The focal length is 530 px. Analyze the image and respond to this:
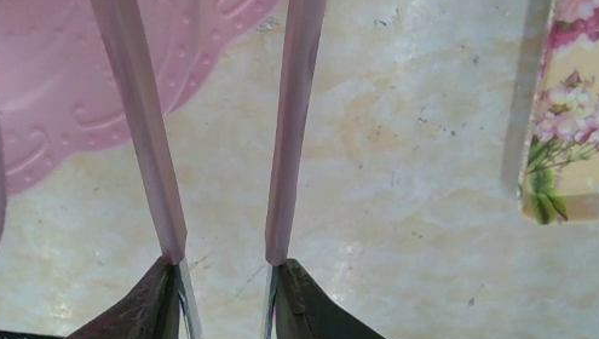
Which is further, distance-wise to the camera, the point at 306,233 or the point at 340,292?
the point at 340,292

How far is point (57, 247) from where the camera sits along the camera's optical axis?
1.124 feet

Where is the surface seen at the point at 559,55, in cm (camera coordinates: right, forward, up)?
(13.0, 27.8, 5.7)

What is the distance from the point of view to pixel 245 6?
0.841 ft

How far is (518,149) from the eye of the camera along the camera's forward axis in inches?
12.29

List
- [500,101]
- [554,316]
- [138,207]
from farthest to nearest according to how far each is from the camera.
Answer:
[554,316], [138,207], [500,101]

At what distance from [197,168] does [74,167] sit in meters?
0.076

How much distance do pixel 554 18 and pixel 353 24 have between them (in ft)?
0.302

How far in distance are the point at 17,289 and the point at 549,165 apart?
367 millimetres

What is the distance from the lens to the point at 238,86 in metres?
0.284

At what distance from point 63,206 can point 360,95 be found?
198 mm

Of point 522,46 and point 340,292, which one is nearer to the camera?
point 522,46

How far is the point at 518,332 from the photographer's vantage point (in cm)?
40.1

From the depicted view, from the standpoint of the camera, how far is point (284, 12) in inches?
10.40

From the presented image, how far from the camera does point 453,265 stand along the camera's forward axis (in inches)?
14.23

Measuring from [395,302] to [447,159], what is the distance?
0.401 feet

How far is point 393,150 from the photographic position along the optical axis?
310mm

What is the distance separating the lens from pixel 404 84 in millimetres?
287

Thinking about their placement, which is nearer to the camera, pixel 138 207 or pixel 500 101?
pixel 500 101

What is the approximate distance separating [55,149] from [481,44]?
211 mm

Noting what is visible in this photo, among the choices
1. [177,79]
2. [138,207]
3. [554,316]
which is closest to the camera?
[177,79]

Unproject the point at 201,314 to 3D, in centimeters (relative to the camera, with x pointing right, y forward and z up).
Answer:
(-7.4, 38.3, -10.8)

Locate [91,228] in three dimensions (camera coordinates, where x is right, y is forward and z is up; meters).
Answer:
(-0.138, 0.334, -0.039)
